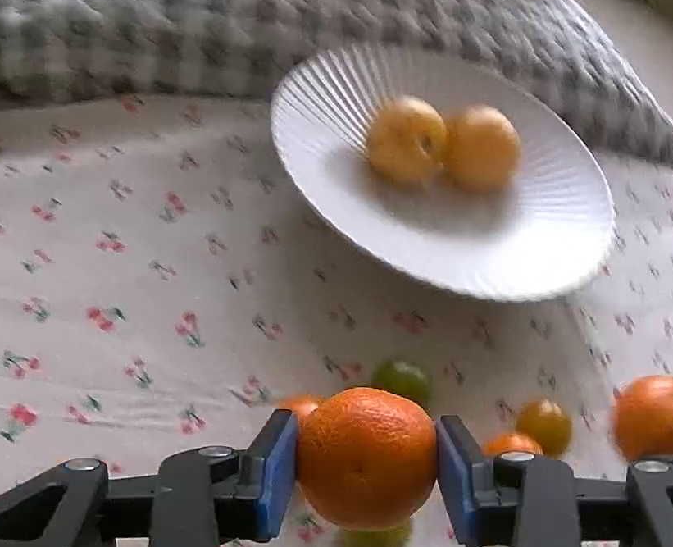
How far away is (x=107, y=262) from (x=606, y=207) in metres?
0.289

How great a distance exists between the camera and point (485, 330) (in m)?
0.323

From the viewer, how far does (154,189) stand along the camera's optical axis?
1.079 ft

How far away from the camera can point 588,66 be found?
450 mm

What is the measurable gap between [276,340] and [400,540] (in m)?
0.111

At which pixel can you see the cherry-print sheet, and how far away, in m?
(72, 299), 0.276 m

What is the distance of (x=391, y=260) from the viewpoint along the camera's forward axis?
0.281 metres

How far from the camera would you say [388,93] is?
0.392 meters

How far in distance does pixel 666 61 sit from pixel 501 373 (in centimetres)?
185.7

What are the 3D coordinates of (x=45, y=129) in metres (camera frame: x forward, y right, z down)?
(0.337, -0.179, -0.088)

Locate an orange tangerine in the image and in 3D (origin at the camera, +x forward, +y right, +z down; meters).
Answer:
[363, 467], at (0.130, 0.006, 0.043)

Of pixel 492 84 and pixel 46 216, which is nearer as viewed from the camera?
pixel 46 216

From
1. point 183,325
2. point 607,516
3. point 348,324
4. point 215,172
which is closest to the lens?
point 607,516

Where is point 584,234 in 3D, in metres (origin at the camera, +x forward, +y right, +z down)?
(0.337, 0.145, -0.024)

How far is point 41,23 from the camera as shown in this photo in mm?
324

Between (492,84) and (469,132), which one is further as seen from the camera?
(492,84)

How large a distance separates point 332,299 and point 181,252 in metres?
0.082

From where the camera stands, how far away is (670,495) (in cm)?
8.1

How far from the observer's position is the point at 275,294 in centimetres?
30.6
